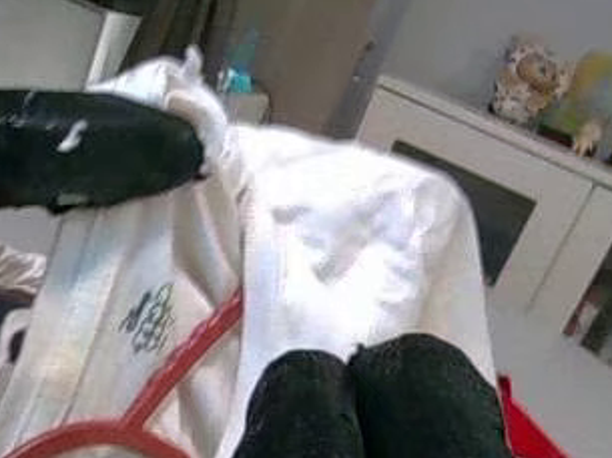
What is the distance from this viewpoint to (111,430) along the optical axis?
0.241 metres

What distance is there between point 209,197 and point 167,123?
0.033 metres

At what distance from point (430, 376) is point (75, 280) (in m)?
0.184

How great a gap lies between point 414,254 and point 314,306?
0.045m

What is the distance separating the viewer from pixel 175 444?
254mm

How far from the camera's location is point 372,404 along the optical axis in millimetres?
84

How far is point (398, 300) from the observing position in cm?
27.9

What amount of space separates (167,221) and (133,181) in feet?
0.080

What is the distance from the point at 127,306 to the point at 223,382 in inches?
1.58

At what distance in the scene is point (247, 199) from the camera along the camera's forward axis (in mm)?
276

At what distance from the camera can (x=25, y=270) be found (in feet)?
1.841

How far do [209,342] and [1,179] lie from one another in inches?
3.27

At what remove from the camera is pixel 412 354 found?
8.9cm

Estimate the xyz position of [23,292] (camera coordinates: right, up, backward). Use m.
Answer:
(-0.192, -0.043, -0.539)

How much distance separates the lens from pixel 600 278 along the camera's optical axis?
1.301 meters

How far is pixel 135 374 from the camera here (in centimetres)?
25.4

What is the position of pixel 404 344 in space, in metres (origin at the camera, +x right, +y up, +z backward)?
(0.011, -0.013, -0.092)

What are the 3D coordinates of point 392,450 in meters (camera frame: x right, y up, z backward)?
(0.008, -0.021, -0.074)
